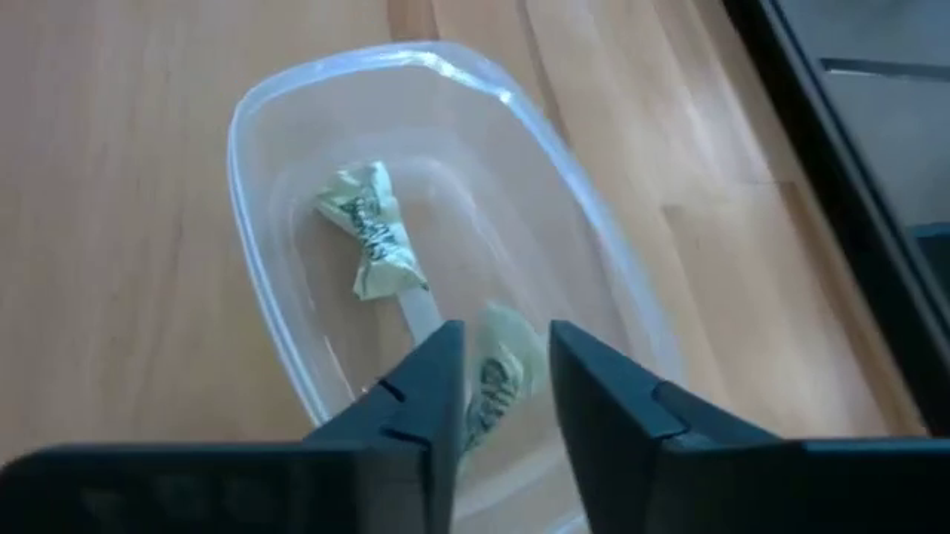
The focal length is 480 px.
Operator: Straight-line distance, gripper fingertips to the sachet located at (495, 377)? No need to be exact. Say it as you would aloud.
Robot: fifty-one millimetres
